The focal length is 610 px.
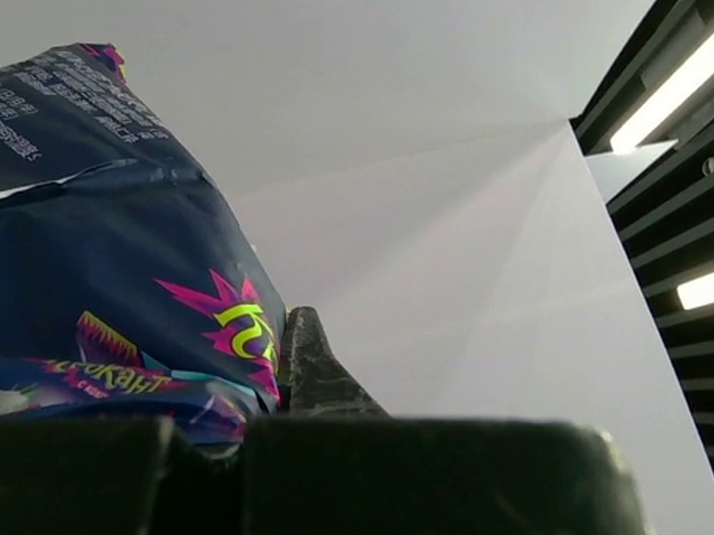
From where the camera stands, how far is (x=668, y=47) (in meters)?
2.689

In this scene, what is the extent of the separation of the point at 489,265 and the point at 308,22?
0.416m

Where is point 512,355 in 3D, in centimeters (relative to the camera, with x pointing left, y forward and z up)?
(-19.6, 79.3, -11.1)

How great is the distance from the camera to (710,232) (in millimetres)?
2699

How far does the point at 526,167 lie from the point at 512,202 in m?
0.057

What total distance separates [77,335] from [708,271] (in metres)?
3.033

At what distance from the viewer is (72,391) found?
9.5 centimetres

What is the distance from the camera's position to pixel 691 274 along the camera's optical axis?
283.5 centimetres

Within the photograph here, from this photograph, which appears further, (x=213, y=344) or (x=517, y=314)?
(x=517, y=314)

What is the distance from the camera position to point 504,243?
0.829m

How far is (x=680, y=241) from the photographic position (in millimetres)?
2873

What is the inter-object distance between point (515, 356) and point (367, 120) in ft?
1.149

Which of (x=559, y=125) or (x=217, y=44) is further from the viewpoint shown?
(x=559, y=125)

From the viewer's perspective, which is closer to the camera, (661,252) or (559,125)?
(559,125)

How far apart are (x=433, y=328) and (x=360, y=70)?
34.2 centimetres

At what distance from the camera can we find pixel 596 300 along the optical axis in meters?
0.812

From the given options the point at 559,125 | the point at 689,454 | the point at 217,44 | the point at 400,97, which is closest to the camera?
the point at 217,44

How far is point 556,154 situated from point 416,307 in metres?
0.293

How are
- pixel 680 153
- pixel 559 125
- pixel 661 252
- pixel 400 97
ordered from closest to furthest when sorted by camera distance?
pixel 400 97, pixel 559 125, pixel 680 153, pixel 661 252

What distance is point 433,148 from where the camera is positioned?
0.854 meters

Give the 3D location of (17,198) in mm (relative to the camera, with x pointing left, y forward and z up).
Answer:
(74, 127, 15)

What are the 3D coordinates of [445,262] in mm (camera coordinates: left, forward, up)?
(-116, 821, 8)

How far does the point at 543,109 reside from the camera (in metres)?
0.833
